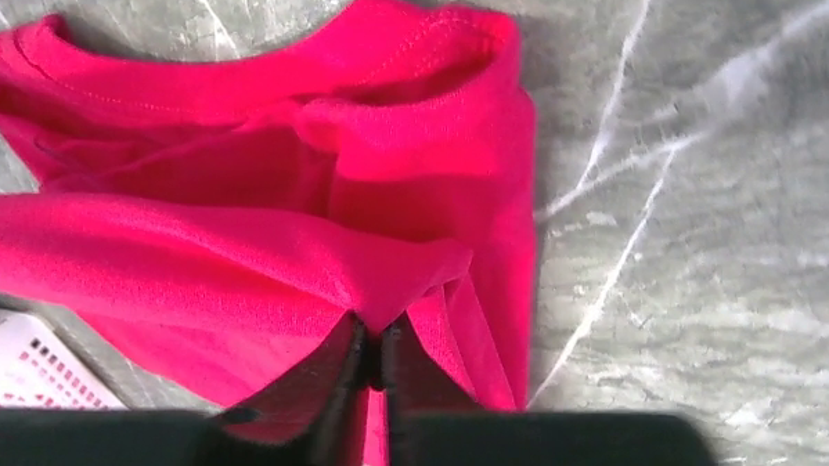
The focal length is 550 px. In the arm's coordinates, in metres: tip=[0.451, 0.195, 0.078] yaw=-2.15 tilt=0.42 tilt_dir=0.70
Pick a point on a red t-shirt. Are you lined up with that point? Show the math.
Red t-shirt: at (384, 198)
Spot straight below the gripper: (416, 248)
Error right in the image ~ -0.016 m
Error up in the image ~ 0.006 m
Image right, in the arm's axes = (cos(yaw), sin(yaw)) = (cos(-2.15), sin(-2.15)) = (-0.547, -0.837)
Image up, in the arm's axes = (-sin(yaw), cos(yaw)) = (0.837, -0.547)
Move = error right * image right + error up * image up = -0.016 * (-0.547, -0.837) + 0.006 * (0.837, -0.547) = (0.014, 0.010) m
New position = tip + move = (0.451, 0.195) + (0.014, 0.010) = (0.465, 0.205) m
Length of the move = sqrt(0.014**2 + 0.010**2) = 0.017 m
Lined up (within 0.02 m)? 0.017 < 0.02, so yes
